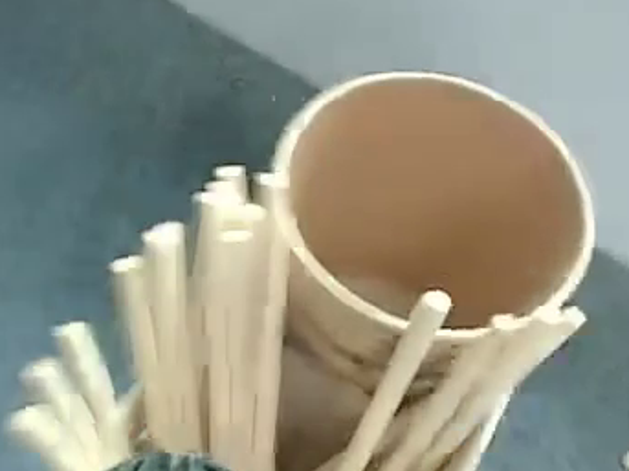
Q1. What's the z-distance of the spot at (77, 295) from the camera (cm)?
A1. 37.7 centimetres.

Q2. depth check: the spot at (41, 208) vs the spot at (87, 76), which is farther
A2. The spot at (87, 76) sits farther back.

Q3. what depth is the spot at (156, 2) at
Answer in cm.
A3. It's about 51.5 centimetres away.

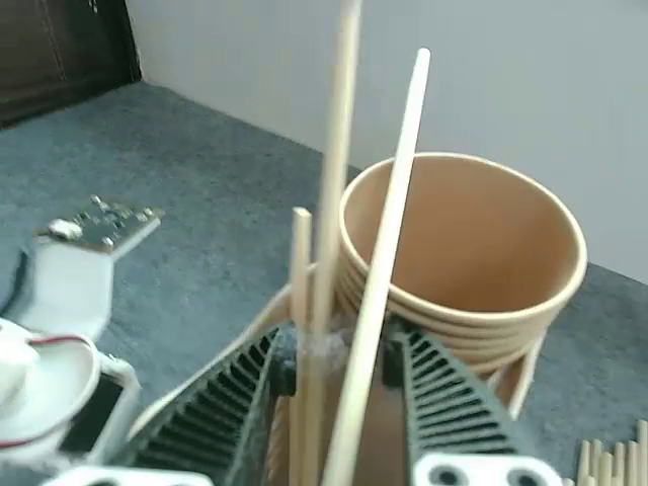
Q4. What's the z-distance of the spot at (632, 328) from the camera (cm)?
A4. 36.7 centimetres.

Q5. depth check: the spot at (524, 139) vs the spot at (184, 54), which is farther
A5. The spot at (184, 54) sits farther back.

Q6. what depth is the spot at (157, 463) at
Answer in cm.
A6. It's about 7.9 centimetres away.

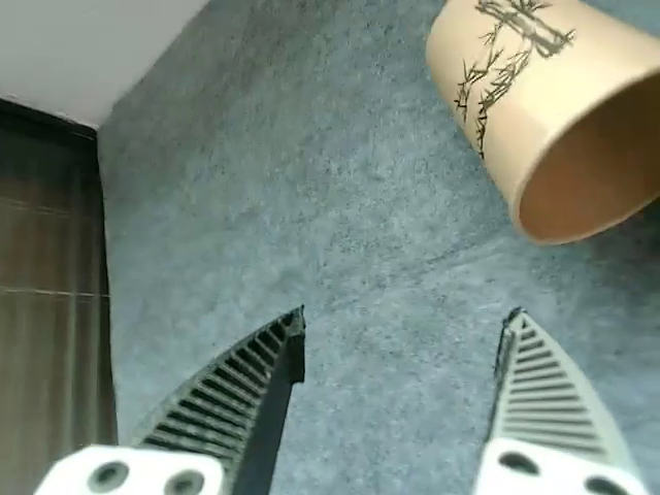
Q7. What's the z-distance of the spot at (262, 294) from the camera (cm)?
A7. 30.8 centimetres.

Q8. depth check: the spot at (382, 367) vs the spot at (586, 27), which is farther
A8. The spot at (382, 367) sits farther back.

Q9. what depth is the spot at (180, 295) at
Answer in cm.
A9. It's about 37.1 centimetres away.

